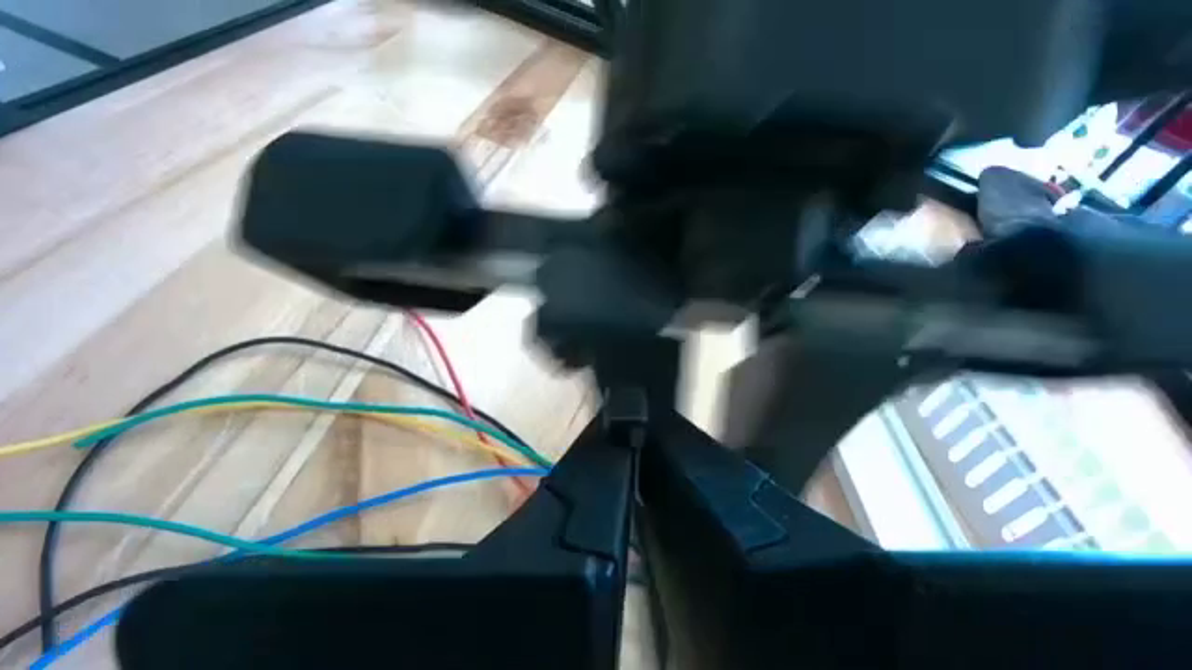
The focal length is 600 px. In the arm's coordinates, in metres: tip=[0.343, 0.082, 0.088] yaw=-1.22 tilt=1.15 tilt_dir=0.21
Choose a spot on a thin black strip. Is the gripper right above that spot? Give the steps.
Thin black strip: at (56, 40)
Going straight down, the gripper lands at: (519, 633)
Offset right in the image ~ -0.291 m
Offset up in the image ~ 0.285 m
Image right, in the arm's axes = (cos(yaw), sin(yaw)) = (cos(-1.22), sin(-1.22)) = (0.344, -0.939)
Image up, in the arm's axes = (-sin(yaw), cos(yaw)) = (0.939, 0.344)
Move = offset right * image right + offset up * image up = -0.291 * (0.344, -0.939) + 0.285 * (0.939, 0.344) = (0.168, 0.371) m
Target = tip + move = (0.343, 0.082) + (0.168, 0.371) = (0.511, 0.453) m
Distance to move = sqrt(0.168**2 + 0.371**2) = 0.407 m
Lined up (within 0.02 m)? 0.407 >= 0.02, so no
